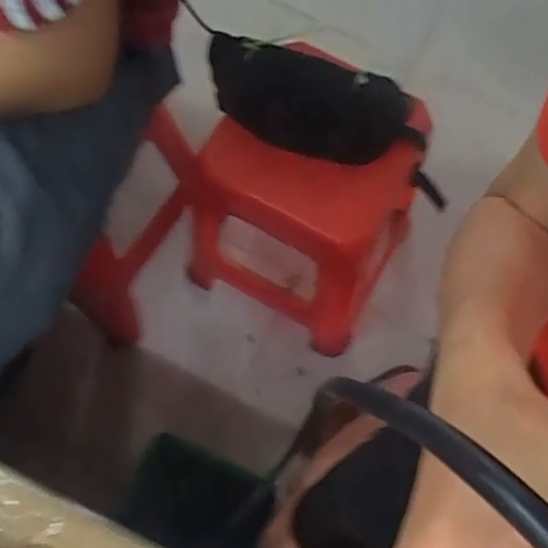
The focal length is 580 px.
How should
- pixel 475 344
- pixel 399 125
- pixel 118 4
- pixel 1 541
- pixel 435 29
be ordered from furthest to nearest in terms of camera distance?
pixel 435 29 → pixel 399 125 → pixel 118 4 → pixel 1 541 → pixel 475 344

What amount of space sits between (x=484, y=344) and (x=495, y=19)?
1476mm

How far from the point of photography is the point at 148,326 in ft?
3.571

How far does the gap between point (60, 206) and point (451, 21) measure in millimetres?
1247

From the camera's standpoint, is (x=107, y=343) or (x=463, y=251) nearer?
(x=463, y=251)

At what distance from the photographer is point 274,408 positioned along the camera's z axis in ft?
3.724

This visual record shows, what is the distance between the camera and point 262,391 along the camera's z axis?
3.738 ft

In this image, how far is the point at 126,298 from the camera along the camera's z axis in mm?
1030

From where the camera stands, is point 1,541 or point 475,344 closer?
point 475,344

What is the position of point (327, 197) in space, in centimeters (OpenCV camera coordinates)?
(7.0, -10.0, 75.5)

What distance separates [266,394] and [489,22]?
1.103 m

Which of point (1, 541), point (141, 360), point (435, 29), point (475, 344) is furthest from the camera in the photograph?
point (435, 29)

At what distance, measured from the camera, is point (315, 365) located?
1.149 m

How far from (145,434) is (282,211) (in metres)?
0.556

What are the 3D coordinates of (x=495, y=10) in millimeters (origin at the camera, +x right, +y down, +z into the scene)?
(567, -676, 1456)

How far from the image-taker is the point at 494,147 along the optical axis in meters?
1.601

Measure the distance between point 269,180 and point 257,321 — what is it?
44.1 centimetres

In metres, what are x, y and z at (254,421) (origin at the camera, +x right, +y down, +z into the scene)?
(-0.037, 0.290, 1.129)

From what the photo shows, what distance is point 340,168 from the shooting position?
0.758 m

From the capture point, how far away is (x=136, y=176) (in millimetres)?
895

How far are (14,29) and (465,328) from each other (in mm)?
357

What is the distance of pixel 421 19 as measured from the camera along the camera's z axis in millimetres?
1411

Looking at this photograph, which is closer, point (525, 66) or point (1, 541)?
point (1, 541)
